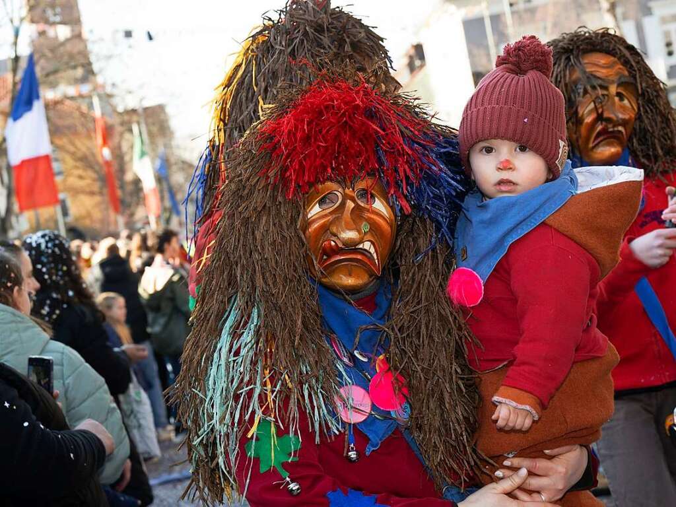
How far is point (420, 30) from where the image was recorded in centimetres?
1538

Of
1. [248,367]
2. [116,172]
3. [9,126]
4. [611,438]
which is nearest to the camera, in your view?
[248,367]

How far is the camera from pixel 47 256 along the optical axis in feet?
15.8

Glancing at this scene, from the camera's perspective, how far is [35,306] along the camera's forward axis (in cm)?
483

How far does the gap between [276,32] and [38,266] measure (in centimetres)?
293

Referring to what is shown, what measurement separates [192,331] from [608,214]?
1116 millimetres

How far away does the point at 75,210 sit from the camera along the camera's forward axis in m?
49.9

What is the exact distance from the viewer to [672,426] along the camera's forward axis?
2.90 metres

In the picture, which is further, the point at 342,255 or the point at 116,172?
the point at 116,172

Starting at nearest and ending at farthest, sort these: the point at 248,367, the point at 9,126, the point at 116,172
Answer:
1. the point at 248,367
2. the point at 9,126
3. the point at 116,172

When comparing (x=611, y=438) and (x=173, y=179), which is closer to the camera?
(x=611, y=438)

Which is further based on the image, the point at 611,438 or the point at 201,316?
the point at 611,438

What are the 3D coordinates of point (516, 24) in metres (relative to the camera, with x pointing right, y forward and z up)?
(4.56, 21.36, 5.84)

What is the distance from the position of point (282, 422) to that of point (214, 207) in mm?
761

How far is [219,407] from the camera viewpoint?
78.4 inches

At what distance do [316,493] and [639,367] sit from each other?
5.61 feet

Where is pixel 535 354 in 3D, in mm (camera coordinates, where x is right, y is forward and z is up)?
(471, 2000, -241)

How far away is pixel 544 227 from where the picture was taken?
2135mm

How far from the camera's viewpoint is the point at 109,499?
354 cm

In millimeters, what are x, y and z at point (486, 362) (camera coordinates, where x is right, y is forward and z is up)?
(378, 2133, -277)

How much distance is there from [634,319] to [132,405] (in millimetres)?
3592

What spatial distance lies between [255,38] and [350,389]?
108 centimetres

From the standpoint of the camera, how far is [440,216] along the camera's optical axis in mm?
2164
